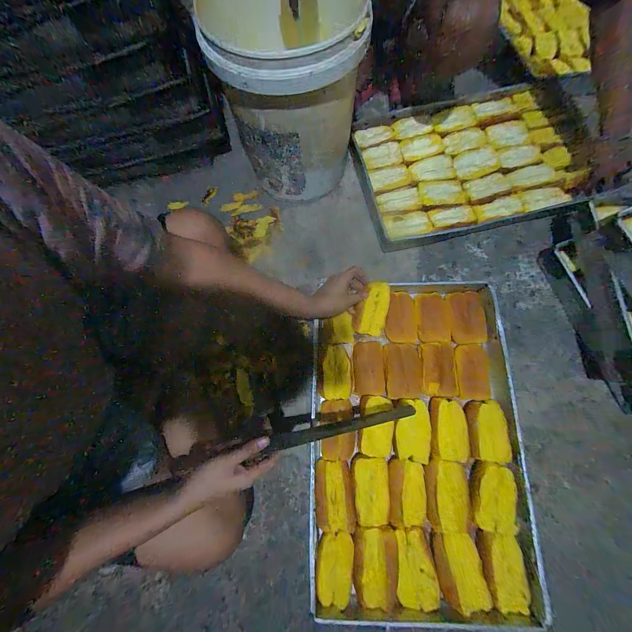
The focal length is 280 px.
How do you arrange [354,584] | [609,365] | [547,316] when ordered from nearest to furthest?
[354,584] < [609,365] < [547,316]

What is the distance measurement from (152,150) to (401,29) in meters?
0.651

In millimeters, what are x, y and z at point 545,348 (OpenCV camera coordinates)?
(515, 71, 625)

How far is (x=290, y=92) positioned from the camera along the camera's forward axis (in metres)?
0.475

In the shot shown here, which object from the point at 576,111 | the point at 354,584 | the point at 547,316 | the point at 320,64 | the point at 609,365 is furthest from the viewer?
the point at 576,111

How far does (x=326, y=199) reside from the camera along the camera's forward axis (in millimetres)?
748

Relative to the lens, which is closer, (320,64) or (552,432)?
(320,64)

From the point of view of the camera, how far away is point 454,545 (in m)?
0.497

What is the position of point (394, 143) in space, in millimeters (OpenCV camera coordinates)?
(209, -461, 742)

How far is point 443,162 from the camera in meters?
0.732

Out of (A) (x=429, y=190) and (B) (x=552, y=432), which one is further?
(A) (x=429, y=190)

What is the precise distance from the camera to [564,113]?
742 millimetres

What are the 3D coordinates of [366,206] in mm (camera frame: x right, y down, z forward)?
(131, -286, 722)

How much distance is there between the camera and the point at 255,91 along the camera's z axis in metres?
0.478

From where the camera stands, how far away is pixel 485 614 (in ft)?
1.490

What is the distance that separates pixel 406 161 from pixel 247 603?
1035 millimetres

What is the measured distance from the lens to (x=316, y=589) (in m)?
0.479

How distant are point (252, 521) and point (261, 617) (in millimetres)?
152

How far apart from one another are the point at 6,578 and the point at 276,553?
388 mm

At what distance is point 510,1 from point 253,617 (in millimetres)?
1670

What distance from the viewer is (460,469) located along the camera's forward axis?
55.3cm

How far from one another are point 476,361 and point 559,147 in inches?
24.14

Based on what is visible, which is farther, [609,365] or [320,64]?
[609,365]
